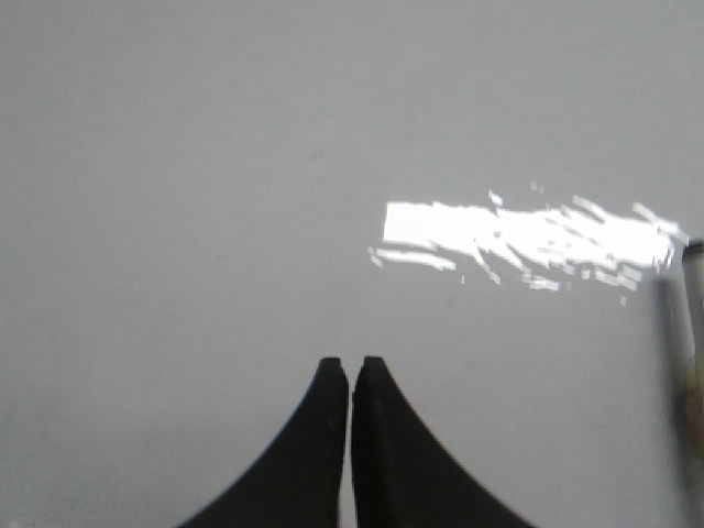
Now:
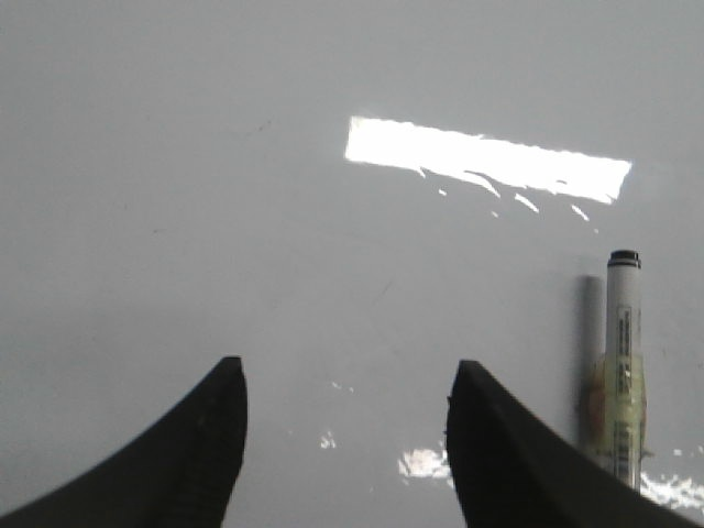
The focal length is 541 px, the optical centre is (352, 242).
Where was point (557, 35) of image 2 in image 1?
[592, 58]
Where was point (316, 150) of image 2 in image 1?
[371, 175]
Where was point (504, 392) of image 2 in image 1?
on the gripper
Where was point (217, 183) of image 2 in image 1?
[279, 210]
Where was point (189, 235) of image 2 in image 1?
[255, 259]
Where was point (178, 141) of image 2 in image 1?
[241, 175]
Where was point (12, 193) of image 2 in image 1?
[91, 229]
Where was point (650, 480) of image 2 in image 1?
out of view
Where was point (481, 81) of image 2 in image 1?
[524, 104]
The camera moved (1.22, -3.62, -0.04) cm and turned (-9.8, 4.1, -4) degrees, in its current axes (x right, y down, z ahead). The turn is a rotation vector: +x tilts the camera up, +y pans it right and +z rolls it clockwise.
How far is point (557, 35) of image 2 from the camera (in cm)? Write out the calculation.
In image 1: (592, 58)
Lens distortion: small
Without the rotation = (592, 58) rotated by (9.8, -4.1, 4) degrees = (578, -28)
Parallax in y = -28 − 35 = -63 px
Pixels from centre = -28 − 242 = -270 px
Depth = (focal length × move down − pixels from centre × move ahead) ÷ parallax = (541 × (-3.62) − (-270) × (-0.04)) ÷ (-63) = (-1958.42 − 10.8) ÷ (-63) = -1969.22 ÷ (-63) = 31.3 cm
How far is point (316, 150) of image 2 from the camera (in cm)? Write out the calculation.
In image 1: (371, 175)
Lens distortion: small
Without the rotation = (371, 175) rotated by (9.8, -4.1, 4) degrees = (340, 78)
Parallax in y = 78 − 150 = -72 px
Pixels from centre = 78 − 242 = -164 px
Depth = (focal length × move down − pixels from centre × move ahead) ÷ parallax = (541 × (-3.62) − (-164) × (-0.04)) ÷ (-72) = (-1958.42 − 6.56) ÷ (-72) = -1964.98 ÷ (-72) = 27.3 cm
